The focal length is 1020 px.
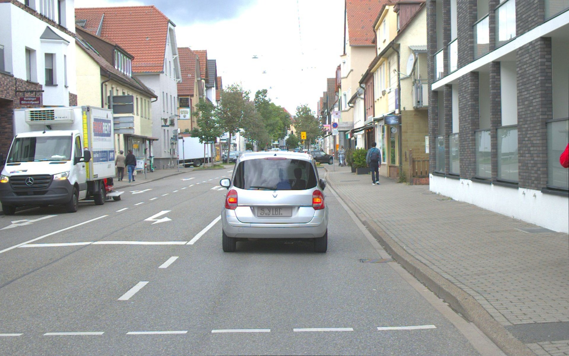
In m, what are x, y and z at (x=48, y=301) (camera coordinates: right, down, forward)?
(-2.44, 1.31, 10.61)

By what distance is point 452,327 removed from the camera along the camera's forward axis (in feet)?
28.2

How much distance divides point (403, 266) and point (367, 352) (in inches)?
253

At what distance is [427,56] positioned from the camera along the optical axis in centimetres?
4056

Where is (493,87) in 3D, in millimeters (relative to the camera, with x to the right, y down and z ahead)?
(5426, -2205, 26100)

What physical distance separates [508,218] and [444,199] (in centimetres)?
806

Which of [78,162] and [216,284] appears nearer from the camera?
[216,284]

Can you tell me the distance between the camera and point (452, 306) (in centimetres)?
1000

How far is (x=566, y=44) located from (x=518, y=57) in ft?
9.89

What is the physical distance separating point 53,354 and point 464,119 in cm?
2349

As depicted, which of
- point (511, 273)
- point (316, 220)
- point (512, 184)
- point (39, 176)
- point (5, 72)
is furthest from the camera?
point (5, 72)

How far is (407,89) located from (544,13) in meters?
24.0

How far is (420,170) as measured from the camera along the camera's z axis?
130ft

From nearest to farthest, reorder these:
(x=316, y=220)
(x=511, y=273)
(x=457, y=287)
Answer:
(x=457, y=287), (x=511, y=273), (x=316, y=220)

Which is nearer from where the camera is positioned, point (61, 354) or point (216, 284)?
point (61, 354)

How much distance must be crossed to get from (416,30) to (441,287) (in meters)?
31.9

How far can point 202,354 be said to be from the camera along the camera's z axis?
764 cm

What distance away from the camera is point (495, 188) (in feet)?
76.2

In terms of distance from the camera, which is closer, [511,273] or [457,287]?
[457,287]

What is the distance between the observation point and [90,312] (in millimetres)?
9909

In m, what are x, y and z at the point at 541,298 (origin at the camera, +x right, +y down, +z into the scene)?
(2.46, 1.17, 9.67)

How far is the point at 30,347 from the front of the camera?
26.2ft

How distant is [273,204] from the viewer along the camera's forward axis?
49.1ft
